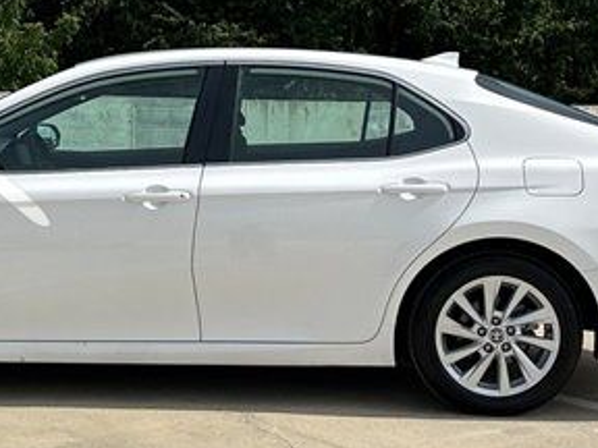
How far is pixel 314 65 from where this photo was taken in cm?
585

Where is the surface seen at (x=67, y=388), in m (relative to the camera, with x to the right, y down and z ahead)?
(-1.11, 0.79, 5.93)

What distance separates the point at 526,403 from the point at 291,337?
3.52 ft

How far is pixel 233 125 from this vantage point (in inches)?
225

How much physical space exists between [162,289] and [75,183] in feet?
2.03

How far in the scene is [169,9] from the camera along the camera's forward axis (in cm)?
3131

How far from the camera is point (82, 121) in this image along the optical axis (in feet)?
18.6

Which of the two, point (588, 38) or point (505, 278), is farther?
point (588, 38)

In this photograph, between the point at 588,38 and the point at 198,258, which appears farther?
the point at 588,38

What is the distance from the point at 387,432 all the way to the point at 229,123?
5.06 ft

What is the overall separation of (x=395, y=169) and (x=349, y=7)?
89.0 feet

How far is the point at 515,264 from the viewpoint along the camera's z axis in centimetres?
563

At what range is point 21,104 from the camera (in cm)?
560

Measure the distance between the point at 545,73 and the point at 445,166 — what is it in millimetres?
29317

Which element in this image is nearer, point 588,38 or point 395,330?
point 395,330

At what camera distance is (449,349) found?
5.66 m

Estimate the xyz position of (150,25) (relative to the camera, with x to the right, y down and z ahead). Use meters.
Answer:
(-3.76, -5.03, 31.55)

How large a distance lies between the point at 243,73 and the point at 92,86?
703 mm

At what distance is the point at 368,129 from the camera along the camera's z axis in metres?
5.77

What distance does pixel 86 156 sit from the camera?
223 inches

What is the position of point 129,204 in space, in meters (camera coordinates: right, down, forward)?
(-0.75, -0.09, 5.51)
